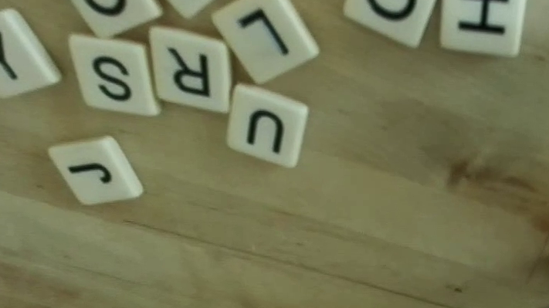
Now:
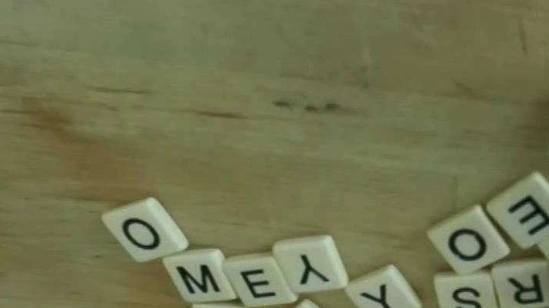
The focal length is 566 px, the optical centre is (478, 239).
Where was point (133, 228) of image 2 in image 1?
out of view
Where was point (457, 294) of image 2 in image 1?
[98, 65]
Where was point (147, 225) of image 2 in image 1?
out of view
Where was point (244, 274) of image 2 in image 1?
out of view
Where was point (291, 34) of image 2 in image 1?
out of view
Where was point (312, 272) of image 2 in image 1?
out of view
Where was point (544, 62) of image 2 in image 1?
out of view
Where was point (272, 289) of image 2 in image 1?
out of view
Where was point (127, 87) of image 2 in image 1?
out of view
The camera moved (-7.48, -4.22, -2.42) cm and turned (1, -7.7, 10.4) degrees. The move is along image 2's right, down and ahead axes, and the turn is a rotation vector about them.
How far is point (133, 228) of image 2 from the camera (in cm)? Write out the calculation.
Same point in image 1: out of view, so can't triangulate
Estimated depth ≈ 17.3 cm
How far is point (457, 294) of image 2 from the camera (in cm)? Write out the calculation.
Same point in image 1: (98, 65)
Lens distortion: small
Without the rotation = (98, 65) rotated by (-1, 7.7, -10.4) degrees = (179, 148)
Parallax in x = 179 - 457 = -278 px
Pixels from centre = 179 - 478 = -299 px
Depth = (focal length * move right - pixels from centre * move ahead) / parallax = (566 * (-7.48) - (-299) * (-2.42)) / (-278) = (-4233.68 - 723.58) / (-278) = -4957.26 / (-278) = 17.8 cm
